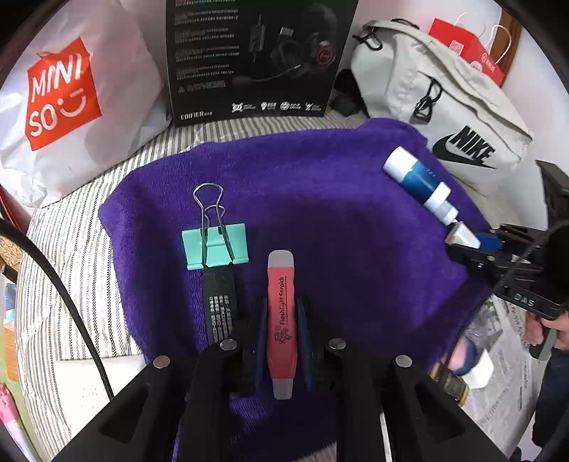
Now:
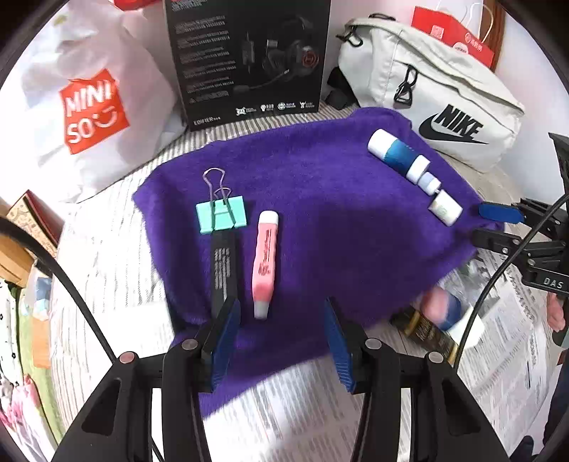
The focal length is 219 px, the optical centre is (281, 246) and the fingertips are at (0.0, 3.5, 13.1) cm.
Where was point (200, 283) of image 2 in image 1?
[188, 338]
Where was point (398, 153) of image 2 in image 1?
[418, 177]
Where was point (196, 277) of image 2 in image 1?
[182, 329]
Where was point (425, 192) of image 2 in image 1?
[441, 222]
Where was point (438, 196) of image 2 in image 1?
[457, 228]
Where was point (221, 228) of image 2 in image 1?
[214, 265]
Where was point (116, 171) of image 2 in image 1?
[84, 172]
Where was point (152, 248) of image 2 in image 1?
[124, 285]
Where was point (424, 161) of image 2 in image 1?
[445, 189]
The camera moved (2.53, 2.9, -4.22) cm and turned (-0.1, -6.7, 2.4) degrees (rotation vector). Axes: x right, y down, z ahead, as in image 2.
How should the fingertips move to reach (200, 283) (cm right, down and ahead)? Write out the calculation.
Match in image 1: (188, 338)
Lens distortion: too large to triangulate
Depth ≈ 15.8 cm
Right of the camera ≈ -6.2 cm
Down from the camera ≈ 2.8 cm
From the fingertips = (right, down, depth) - fingertips = (-6.2, 2.8, 15.8) - (0.0, 3.5, 13.1) = (-6.2, -0.7, 2.7) cm
If I closed now, would that point be between the fingertips? no
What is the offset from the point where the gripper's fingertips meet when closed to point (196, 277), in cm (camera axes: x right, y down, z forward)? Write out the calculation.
Match in image 1: (182, 329)
Lens distortion: too large to triangulate
Depth ≈ 15.8 cm
Right of the camera ≈ -6.6 cm
Down from the camera ≈ 2.4 cm
From the fingertips = (right, down, depth) - fingertips = (-6.6, 2.4, 15.8) - (0.0, 3.5, 13.1) = (-6.6, -1.1, 2.7) cm
If I closed now, would that point be between the fingertips? no
